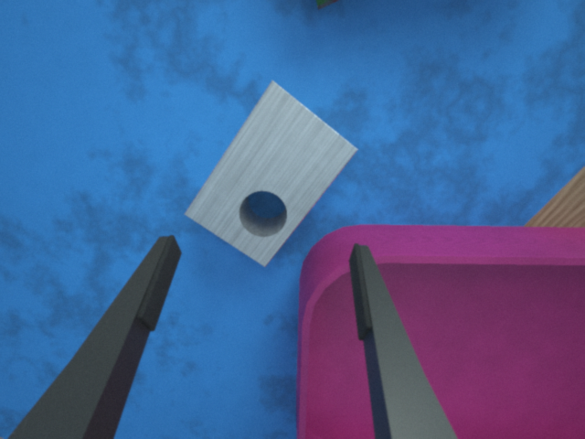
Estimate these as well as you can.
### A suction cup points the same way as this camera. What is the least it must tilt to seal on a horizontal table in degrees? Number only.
18

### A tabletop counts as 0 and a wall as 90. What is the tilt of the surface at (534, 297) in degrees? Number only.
0

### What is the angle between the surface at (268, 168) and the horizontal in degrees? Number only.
0

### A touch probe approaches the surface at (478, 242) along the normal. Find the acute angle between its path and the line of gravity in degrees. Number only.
90

